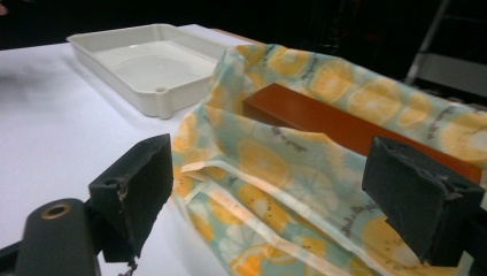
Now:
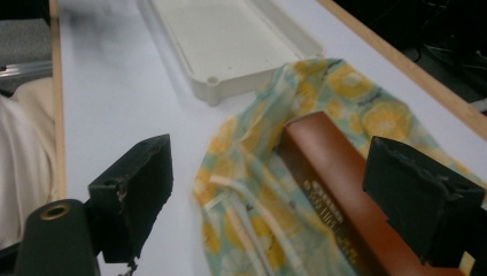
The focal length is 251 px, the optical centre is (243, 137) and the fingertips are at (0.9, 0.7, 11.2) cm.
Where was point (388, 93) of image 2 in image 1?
[323, 55]
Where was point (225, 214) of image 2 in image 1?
[208, 198]
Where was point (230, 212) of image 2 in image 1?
[212, 194]
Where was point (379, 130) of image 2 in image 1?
[328, 88]
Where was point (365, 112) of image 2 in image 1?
[310, 81]
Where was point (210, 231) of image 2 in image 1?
[197, 221]
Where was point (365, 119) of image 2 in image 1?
[313, 85]
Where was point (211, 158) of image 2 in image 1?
[177, 155]
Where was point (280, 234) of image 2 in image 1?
[274, 190]
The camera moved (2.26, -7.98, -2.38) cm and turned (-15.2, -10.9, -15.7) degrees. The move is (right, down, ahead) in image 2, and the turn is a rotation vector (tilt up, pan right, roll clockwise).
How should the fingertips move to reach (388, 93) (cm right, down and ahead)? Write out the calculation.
Match in image 1: (323, 55)
Lens distortion: small
Corrected for the turn = (323, 55) rotated by (15.2, 10.9, 15.7) degrees = (430, 0)
Disparity in y = 0 - 93 = -93 px
Pixels from centre = 0 - 137 = -137 px
Depth = (focal length * move down - pixels from centre * move ahead) / disparity = (251 * (-7.98) - (-137) * (-2.38)) / (-93) = (-2002.98 - 326.06) / (-93) = -2329.04 / (-93) = 25.0 cm
Right of the camera ~ 14.6 cm
Down from the camera ~ -4.4 cm
From the fingertips = (right, down, depth) - fingertips = (14.6, -4.4, 25.0) - (0.9, 0.7, 11.2) = (13.7, -5.1, 13.8) cm
Between the fingers? no
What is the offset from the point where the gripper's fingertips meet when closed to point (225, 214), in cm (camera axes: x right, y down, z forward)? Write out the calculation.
Match in image 1: (208, 198)
Lens distortion: small
Corrected for the turn = (208, 198) rotated by (15.2, 10.9, 15.7) degrees = (250, 126)
Disparity in y = 126 - 214 = -88 px
Pixels from centre = 126 - 137 = -11 px
Depth = (focal length * move down - pixels from centre * move ahead) / disparity = (251 * (-7.98) - (-11) * (-2.38)) / (-88) = (-2002.98 - 26.18) / (-88) = -2029.16 / (-88) = 23.1 cm
Right of the camera = (x - centre x) * depth / focal length = (225 - 243) * 23.1 / 251 = -1.7 cm
Down from the camera = (y - centre y) * depth / focal length = (214 - 137) * 23.1 / 251 = 7.1 cm
From the fingertips = (right, down, depth) - fingertips = (-1.7, 7.1, 23.1) - (0.9, 0.7, 11.2) = (-2.6, 6.4, 11.9) cm
Between the fingers? no
